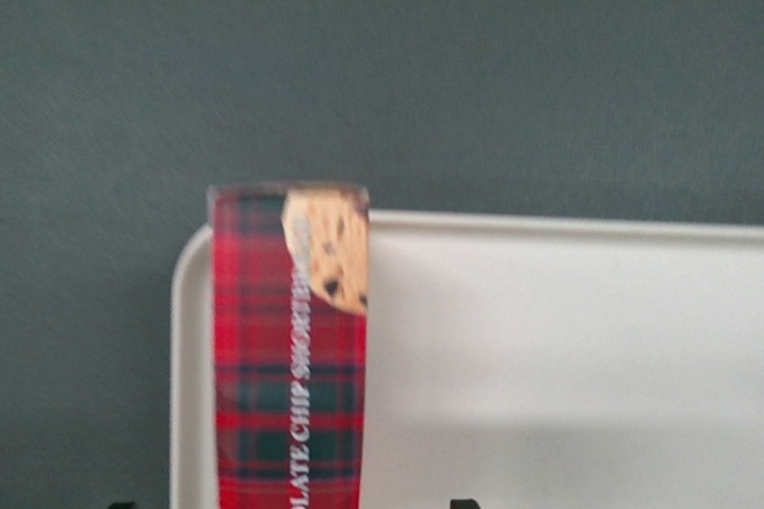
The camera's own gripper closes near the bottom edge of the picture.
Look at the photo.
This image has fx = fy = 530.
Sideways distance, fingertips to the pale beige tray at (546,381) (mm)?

Right by 98 millimetres

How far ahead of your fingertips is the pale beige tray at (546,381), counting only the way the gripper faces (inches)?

Around 2.0 inches

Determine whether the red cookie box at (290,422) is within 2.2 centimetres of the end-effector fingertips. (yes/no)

No

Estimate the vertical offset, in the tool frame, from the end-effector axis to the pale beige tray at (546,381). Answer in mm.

Up by 25 millimetres

